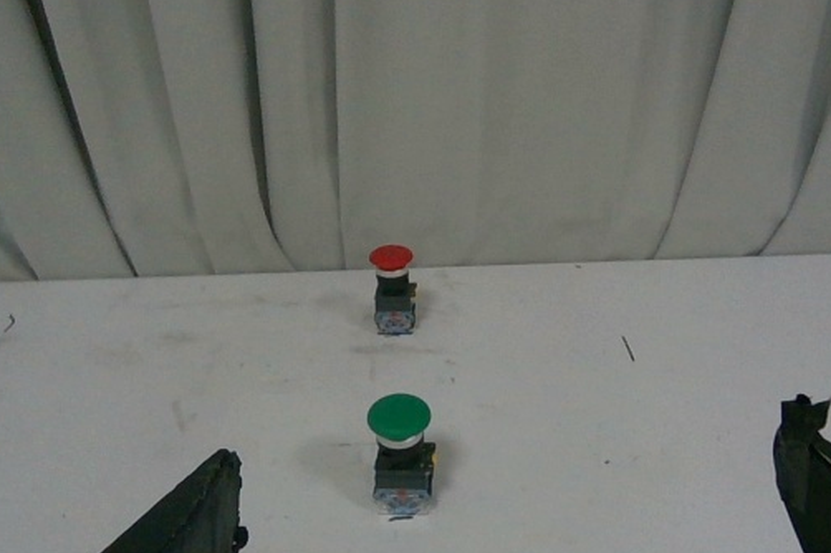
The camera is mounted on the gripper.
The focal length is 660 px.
Distance of the green-capped button at (399, 454) from the gripper fingertips? No need to be exact. Answer: 302mm
